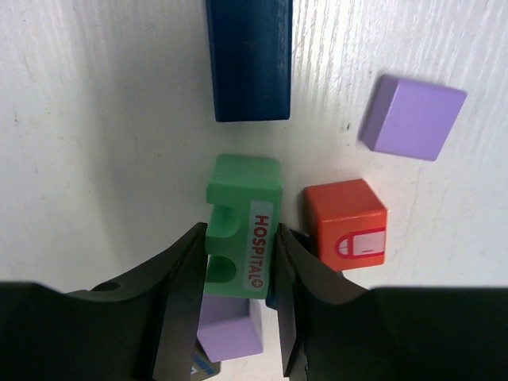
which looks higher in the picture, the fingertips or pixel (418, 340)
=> The fingertips
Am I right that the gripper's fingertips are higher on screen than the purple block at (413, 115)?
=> No
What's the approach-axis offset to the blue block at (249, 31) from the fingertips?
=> About 3.0 centimetres
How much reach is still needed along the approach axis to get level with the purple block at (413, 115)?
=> About 2.2 centimetres
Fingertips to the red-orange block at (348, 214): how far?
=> About 5.0 centimetres
